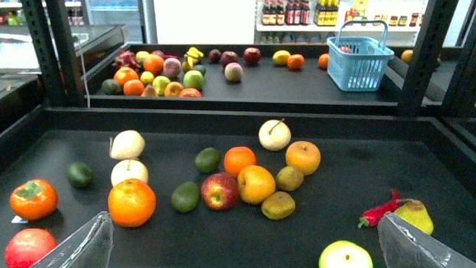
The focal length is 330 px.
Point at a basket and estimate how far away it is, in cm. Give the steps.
Position in the image: (356, 71)
Edge pixels: (329, 56), (393, 56)
Span in pixels = 393 - 329 = 64 px
Real span ≈ 25.7 cm
Depth = focal length × real span / span in pixels = 330 × 25.7 / 64 = 132.5 cm
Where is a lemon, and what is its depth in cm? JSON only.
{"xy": [280, 57], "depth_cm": 166.7}
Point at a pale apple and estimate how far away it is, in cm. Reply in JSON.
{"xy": [345, 263], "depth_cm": 53.1}
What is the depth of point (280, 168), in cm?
86.2
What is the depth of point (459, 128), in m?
0.937
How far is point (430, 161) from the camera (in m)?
0.888
